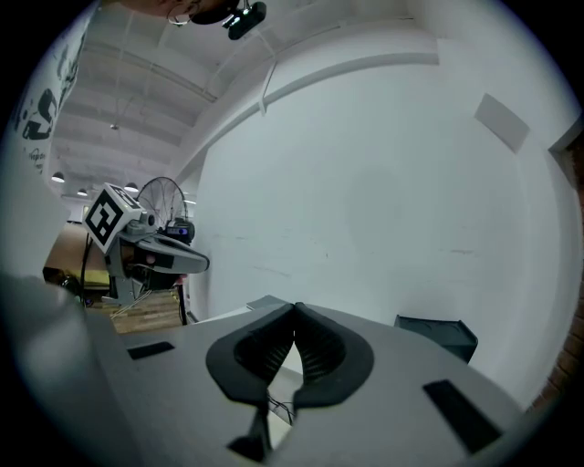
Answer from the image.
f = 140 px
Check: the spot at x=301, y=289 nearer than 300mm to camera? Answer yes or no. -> No.
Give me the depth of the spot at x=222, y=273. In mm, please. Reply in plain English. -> The distance between the lens and the spot at x=222, y=273 is 977mm.
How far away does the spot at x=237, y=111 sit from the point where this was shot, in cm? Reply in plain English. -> Measured from the camera, the spot at x=237, y=111 is 107.6cm away.
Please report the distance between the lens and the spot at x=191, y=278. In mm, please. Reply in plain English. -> The camera sees the spot at x=191, y=278 at a depth of 1406mm.
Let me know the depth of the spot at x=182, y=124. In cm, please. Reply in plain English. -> From the viewpoint of this photo, the spot at x=182, y=124 is 237.9cm away.
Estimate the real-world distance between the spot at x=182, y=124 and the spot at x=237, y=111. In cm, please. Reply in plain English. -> Measured point to point, the spot at x=182, y=124 and the spot at x=237, y=111 are 302.7cm apart.
